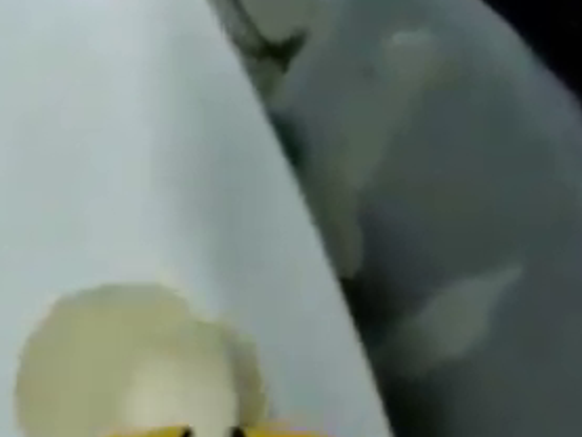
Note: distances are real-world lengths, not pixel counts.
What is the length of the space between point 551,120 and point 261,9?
2.708ft

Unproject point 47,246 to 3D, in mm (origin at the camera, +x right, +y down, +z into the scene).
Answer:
(-168, 19, 277)

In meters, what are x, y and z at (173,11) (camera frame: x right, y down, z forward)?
(-0.107, -0.204, 0.393)

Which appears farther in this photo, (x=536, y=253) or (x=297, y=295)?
(x=297, y=295)

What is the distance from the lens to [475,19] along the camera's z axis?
217 mm

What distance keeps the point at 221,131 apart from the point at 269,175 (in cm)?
5.3

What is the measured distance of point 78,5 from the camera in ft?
1.292

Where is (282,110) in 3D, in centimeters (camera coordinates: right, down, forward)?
(-0.5, -8.2, 33.4)

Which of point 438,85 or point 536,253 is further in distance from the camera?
point 438,85

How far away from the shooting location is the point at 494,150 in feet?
0.751

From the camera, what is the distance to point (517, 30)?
0.212 m

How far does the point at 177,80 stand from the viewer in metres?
0.352

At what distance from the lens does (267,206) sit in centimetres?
30.8

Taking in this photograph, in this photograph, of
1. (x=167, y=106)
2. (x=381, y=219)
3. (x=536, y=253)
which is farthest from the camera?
(x=167, y=106)

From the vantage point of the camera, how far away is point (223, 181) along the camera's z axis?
0.313 m

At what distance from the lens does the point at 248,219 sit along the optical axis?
0.993ft

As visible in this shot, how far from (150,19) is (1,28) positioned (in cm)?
17.4

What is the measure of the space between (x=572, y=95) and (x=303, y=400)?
0.758 ft

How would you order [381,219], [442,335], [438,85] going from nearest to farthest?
[438,85] < [442,335] < [381,219]

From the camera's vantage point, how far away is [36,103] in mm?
331

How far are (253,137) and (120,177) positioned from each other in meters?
0.103

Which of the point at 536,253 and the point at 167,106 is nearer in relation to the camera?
the point at 536,253

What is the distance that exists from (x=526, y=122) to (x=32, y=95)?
14.77 inches
